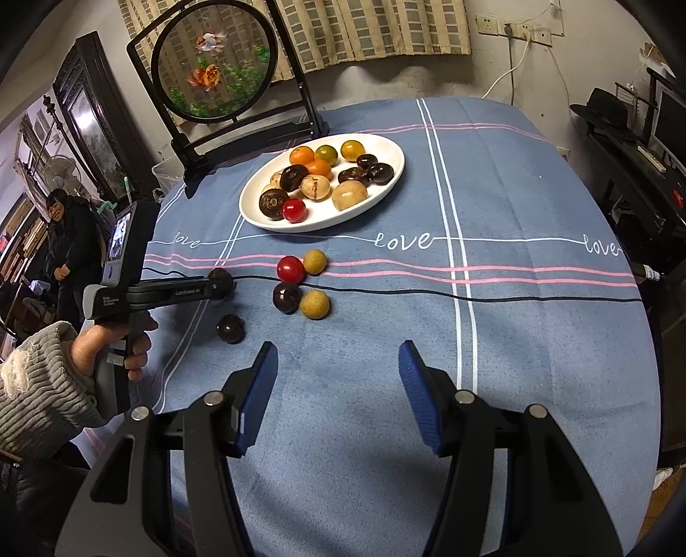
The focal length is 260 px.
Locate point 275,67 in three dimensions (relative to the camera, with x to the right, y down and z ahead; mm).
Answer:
(-125, -409, 375)

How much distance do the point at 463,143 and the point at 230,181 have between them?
461mm

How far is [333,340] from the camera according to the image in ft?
0.777

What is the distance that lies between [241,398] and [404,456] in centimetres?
14.4

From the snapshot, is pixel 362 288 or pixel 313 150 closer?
pixel 362 288

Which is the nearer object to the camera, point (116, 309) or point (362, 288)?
point (116, 309)

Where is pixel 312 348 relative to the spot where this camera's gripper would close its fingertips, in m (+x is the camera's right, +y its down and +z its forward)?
(-0.026, 0.027, 0.108)

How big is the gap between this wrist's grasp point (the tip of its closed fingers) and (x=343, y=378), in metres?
0.093

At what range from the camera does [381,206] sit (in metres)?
0.326

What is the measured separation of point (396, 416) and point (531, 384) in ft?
0.363

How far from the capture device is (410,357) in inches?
4.17

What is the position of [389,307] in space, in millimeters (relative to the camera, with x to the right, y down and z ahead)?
(46, 26, 239)

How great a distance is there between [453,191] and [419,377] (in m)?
0.281

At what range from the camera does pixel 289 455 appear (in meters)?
0.177

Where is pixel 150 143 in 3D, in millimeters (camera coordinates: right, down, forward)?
(-1235, -893, 1216)

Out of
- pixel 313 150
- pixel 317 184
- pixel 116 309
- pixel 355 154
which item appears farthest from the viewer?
pixel 313 150

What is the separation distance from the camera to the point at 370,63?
2.615 feet

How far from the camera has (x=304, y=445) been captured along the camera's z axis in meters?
0.180

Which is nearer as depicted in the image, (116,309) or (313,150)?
(116,309)

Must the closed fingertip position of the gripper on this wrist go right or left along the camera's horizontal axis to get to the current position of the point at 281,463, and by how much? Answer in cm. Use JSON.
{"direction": "left", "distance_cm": 4.9}

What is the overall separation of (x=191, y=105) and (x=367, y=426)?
665 mm

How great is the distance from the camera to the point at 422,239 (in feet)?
0.899

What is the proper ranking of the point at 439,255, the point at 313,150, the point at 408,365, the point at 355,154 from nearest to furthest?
the point at 408,365 → the point at 439,255 → the point at 355,154 → the point at 313,150

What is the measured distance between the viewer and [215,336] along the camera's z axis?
27.8 cm

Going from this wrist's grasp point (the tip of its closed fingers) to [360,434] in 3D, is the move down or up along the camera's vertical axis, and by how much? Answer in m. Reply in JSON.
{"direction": "down", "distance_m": 0.081}

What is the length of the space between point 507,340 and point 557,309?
0.205 ft

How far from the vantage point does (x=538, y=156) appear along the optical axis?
0.299m
